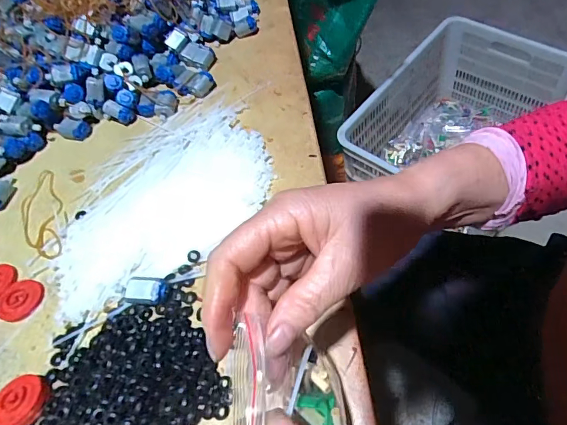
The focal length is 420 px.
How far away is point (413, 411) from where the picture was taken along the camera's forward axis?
918mm

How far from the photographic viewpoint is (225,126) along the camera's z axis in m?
0.433

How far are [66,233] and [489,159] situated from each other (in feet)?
1.171

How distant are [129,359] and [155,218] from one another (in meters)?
0.121

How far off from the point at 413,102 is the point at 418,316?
87.7cm

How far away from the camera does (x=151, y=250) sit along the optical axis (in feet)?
1.222

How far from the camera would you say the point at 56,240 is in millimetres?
396

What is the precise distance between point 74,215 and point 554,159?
413mm

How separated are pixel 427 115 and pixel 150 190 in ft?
3.505

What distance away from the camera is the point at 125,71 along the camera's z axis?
462mm

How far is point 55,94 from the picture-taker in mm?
470

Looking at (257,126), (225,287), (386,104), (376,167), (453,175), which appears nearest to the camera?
(225,287)

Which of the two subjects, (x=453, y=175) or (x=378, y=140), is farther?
(x=378, y=140)

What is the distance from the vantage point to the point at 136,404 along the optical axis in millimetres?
295

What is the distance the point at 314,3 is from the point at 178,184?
526 mm

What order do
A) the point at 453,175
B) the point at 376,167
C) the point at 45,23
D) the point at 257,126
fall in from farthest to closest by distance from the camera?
the point at 376,167 → the point at 45,23 → the point at 257,126 → the point at 453,175

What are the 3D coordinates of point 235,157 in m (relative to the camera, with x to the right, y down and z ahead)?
(-0.043, -0.055, 0.406)

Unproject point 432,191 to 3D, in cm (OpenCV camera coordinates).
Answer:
(8.8, -1.3, 23.4)

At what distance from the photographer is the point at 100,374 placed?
0.320 meters

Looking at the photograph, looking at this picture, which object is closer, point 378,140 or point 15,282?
point 15,282

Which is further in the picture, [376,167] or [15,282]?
[376,167]

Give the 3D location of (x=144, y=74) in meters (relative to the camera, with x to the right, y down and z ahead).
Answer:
(-0.147, -0.153, 0.470)

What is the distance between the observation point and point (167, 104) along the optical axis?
0.456m
